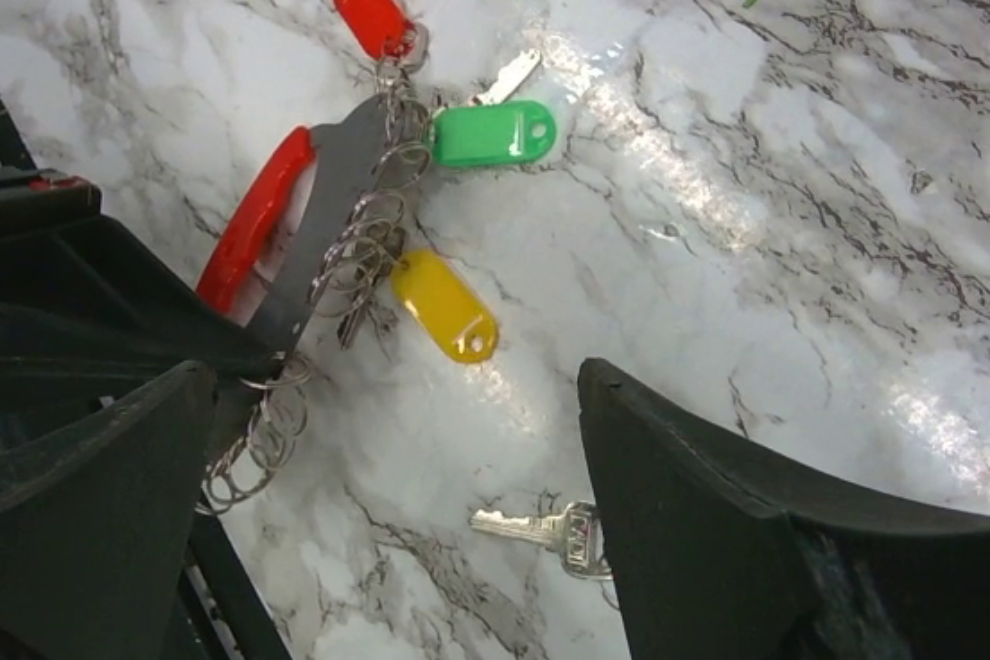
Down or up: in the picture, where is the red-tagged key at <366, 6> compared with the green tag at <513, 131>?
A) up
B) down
A

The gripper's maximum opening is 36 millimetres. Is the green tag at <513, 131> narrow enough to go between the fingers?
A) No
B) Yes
B

